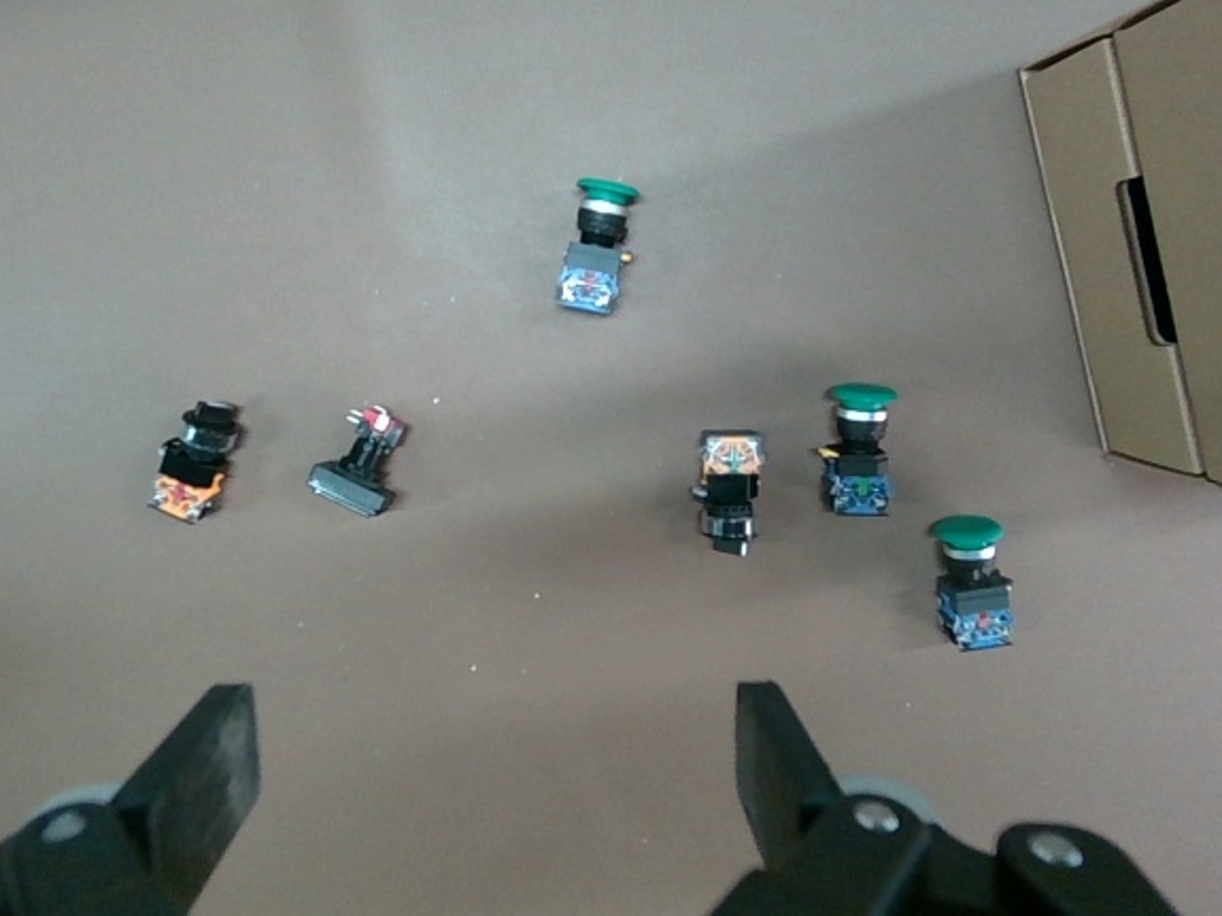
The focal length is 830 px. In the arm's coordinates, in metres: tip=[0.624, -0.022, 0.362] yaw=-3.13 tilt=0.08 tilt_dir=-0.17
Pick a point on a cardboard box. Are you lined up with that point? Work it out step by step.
Cardboard box: pixel (1125, 103)
Going straight down, the gripper lands at: (569, 442)
Offset right in the image: about 0.284 m
Offset up in the image: about 0.182 m
Image right, in the arm's axes = (cos(yaw), sin(yaw)) = (cos(-3.13), sin(-3.13)) = (-1.000, -0.012)
Image up, in the arm's axes = (-sin(yaw), cos(yaw)) = (0.012, -1.000)
Move = offset right * image right + offset up * image up = 0.284 * (-1.000, -0.012) + 0.182 * (0.012, -1.000) = (-0.282, -0.185) m
Goal = tip + move = (0.624, -0.022) + (-0.282, -0.185) = (0.342, -0.207) m
Distance to move = sqrt((-0.282)^2 + (-0.185)^2) = 0.337 m
Lined up (within 0.02 m)? 0.337 >= 0.02, so no
